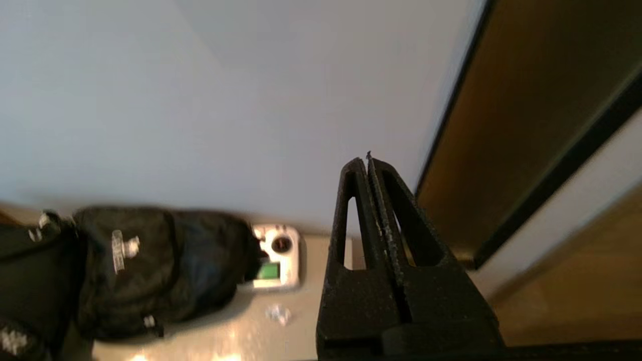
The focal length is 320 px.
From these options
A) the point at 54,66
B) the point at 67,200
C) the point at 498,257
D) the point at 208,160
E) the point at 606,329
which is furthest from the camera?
the point at 606,329

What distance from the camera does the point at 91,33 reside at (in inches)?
18.15

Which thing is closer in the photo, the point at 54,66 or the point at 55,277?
the point at 54,66

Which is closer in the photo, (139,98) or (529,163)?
(139,98)

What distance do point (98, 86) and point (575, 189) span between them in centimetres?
95.7

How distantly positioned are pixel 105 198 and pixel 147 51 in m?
0.50

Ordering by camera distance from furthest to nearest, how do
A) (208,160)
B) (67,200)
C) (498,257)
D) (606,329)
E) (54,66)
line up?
(606,329), (498,257), (67,200), (208,160), (54,66)

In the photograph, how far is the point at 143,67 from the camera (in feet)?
1.65

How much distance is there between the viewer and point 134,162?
0.70 meters

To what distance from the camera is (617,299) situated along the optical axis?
5.314ft

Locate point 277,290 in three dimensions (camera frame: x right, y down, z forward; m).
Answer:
(-0.116, 0.271, 0.811)

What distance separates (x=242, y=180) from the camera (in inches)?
28.75

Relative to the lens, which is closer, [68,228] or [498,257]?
[68,228]

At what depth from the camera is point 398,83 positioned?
50.9 cm

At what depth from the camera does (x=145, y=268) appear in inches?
29.26

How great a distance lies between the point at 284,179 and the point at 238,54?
30.5 centimetres

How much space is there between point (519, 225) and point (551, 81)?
0.46 metres

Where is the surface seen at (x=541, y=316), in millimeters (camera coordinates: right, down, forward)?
(1075, 658, 1585)

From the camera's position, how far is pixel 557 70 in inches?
19.48

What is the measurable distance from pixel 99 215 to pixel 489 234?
42.39 inches

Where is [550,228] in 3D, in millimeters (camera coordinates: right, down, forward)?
(602, 122, 855)

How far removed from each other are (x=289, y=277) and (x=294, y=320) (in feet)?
0.33

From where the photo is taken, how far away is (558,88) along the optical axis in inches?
20.61
